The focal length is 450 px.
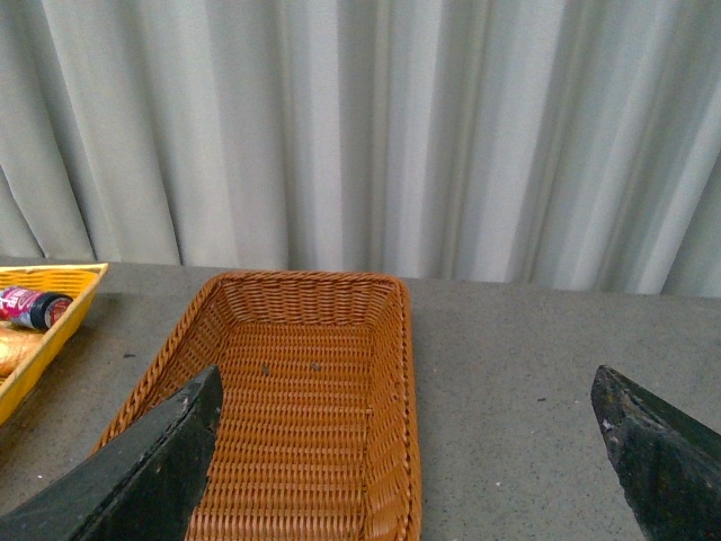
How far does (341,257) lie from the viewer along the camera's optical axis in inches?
27.19

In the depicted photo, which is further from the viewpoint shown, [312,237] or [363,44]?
[312,237]

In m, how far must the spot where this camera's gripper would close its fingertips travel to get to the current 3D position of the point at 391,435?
0.30

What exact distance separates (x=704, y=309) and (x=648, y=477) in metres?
0.71

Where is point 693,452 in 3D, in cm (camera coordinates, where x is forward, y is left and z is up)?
(7.2, -5.4, -2.9)

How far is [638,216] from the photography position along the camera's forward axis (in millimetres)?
645

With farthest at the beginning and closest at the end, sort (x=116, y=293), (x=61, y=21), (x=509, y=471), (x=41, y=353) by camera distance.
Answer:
1. (x=116, y=293)
2. (x=61, y=21)
3. (x=41, y=353)
4. (x=509, y=471)

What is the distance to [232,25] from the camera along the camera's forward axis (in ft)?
1.73

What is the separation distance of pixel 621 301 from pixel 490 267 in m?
0.19

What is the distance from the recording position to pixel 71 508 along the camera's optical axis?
60 mm

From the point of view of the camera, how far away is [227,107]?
0.57 m

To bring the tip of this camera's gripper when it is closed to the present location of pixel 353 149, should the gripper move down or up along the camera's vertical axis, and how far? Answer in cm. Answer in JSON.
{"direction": "up", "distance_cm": 19.7}

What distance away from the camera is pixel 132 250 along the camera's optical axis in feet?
2.36

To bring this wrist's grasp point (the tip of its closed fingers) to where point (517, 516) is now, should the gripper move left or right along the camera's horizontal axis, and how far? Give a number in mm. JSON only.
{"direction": "right", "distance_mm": 120}

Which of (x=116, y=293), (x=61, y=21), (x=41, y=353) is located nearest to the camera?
(x=41, y=353)

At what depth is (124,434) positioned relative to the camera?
0.244ft

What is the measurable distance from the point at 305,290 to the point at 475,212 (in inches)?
11.18

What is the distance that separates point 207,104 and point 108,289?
1.022 ft

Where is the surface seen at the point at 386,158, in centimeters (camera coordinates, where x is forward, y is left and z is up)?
(64.4, -3.7, 16.9)

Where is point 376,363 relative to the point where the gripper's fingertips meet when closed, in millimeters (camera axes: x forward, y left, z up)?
(393, -9, -74)

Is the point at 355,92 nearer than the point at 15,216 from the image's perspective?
Yes

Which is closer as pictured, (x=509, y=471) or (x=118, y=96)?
(x=509, y=471)

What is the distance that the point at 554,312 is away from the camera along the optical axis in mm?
625

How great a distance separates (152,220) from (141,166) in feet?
0.28

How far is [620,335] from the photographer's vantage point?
1.896ft

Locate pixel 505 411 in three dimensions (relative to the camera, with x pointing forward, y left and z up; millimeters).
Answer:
(461, -148, -140)

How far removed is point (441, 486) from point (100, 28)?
629 mm
